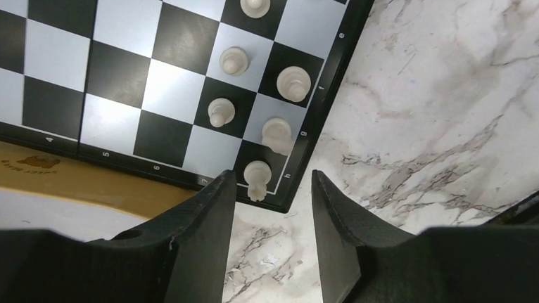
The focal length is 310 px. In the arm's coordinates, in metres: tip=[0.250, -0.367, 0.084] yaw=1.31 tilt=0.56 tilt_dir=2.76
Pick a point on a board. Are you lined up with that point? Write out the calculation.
Board: pixel (110, 37)
Going straight down, the gripper lands at: (270, 145)
Offset right in the image ~ -0.088 m
Offset up in the image ~ 0.065 m
Image right, in the arm's axes = (cos(yaw), sin(yaw)) = (cos(1.31), sin(1.31)) = (0.258, 0.966)
Image up, in the arm's axes = (-sin(yaw), cos(yaw)) = (-0.966, 0.258)
Move = offset right * image right + offset up * image up = -0.088 * (0.258, 0.966) + 0.065 * (-0.966, 0.258) = (-0.085, -0.068) m
Target = tip + move = (0.250, -0.367) + (-0.085, -0.068) = (0.165, -0.435) m
Length of the move = sqrt((-0.085)**2 + (-0.068)**2) = 0.109 m
Lined up (within 0.02 m)? 0.109 >= 0.02, so no
